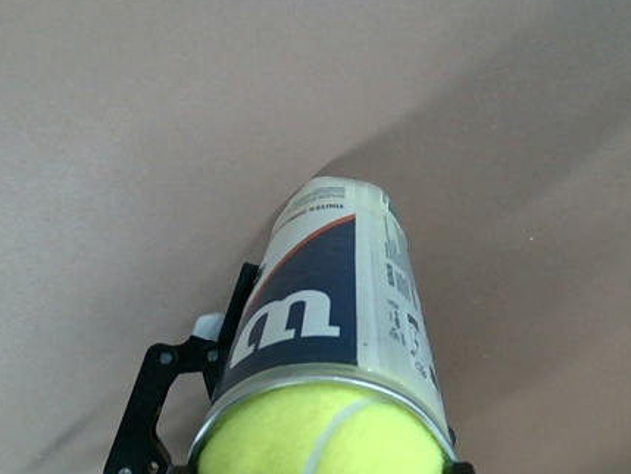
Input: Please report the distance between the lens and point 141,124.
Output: Roughly 12.5 inches.
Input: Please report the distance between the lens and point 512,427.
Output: Roughly 15.4 inches.
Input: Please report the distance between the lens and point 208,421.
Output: Roughly 5.6 inches.
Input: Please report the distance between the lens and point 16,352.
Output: Roughly 14.4 inches.
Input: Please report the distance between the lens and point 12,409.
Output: Roughly 15.0 inches.
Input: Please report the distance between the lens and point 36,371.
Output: Roughly 14.6 inches.
